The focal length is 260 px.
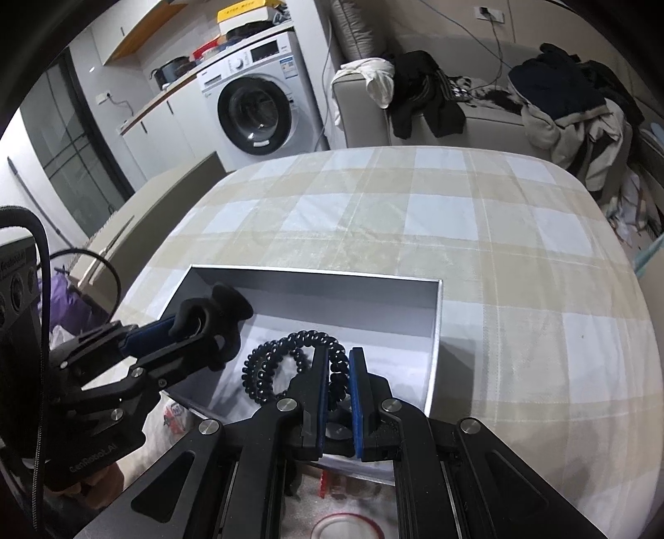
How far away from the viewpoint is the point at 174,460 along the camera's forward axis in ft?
0.156

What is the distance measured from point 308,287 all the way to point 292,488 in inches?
5.24

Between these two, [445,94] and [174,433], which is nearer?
[174,433]

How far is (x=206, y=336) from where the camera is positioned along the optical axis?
124 mm

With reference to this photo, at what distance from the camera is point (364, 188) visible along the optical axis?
0.311 meters

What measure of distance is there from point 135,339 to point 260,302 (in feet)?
0.332

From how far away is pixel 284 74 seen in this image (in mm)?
863

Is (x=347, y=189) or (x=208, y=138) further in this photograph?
(x=208, y=138)

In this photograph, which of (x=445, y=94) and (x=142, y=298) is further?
(x=445, y=94)

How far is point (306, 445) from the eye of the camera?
2.57 inches

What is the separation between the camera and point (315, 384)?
9.1 centimetres

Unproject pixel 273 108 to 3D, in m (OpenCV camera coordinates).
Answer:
(-0.337, -0.919, 1.037)

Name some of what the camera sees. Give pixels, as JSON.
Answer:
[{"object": "open grey box", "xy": [433, 331]}, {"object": "black coiled hair tie", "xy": [290, 365]}]

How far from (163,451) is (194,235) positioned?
309 millimetres

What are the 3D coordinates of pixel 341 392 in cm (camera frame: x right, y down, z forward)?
(0.1, 5.2, 12.0)

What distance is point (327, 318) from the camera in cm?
18.3

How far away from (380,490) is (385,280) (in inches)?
4.93

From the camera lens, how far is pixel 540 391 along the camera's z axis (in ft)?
0.403
